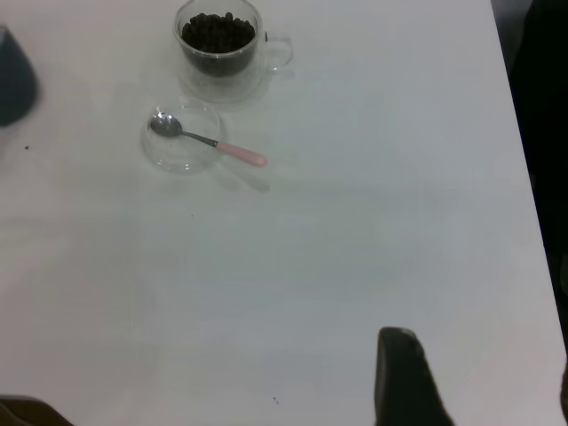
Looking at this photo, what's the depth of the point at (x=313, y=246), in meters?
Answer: approximately 0.504 meters
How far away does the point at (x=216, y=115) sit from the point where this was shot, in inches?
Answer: approximately 22.4 inches
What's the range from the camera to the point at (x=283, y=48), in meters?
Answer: approximately 0.618 meters
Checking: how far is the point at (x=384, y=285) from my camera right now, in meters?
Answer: approximately 0.489 meters
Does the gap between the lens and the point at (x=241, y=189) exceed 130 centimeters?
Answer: no
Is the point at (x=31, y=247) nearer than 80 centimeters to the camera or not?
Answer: yes
